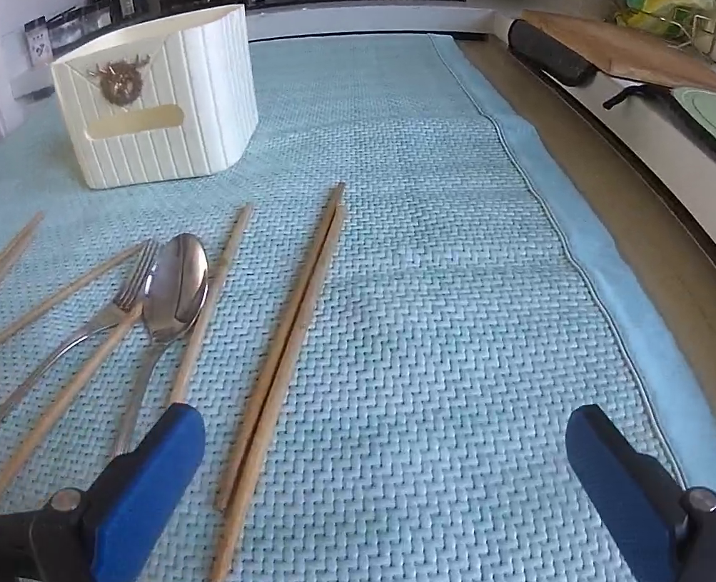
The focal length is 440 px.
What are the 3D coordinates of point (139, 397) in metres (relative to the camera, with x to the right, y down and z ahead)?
(-0.097, 0.048, 0.175)

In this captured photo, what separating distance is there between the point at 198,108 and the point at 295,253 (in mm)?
172

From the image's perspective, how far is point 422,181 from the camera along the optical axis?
290 millimetres

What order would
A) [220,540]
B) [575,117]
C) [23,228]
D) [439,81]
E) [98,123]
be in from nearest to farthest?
[220,540] → [23,228] → [98,123] → [575,117] → [439,81]

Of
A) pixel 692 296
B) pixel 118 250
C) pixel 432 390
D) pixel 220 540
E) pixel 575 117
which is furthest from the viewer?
pixel 575 117

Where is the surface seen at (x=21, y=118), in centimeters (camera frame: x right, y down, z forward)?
(-52.3, -25.5, 48.8)

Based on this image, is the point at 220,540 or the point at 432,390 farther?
the point at 432,390

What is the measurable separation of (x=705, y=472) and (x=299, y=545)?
0.547 feet

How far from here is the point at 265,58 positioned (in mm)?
536

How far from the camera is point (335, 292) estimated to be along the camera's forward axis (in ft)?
0.713

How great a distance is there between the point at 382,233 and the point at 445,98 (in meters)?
0.230

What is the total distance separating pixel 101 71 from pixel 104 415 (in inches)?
11.13

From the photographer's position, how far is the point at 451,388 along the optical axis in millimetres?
176

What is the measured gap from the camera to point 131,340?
0.197 m

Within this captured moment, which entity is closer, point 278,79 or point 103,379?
point 103,379

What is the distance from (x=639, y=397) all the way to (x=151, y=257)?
0.869 feet

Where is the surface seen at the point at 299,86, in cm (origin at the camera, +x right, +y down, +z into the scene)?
(-6.5, -22.0, 43.6)

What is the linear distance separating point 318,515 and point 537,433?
8.9 centimetres

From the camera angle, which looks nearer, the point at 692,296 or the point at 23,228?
the point at 692,296

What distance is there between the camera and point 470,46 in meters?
0.591

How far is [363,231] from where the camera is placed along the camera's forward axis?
0.827ft

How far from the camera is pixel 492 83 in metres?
0.448

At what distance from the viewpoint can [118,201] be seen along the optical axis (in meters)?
0.288
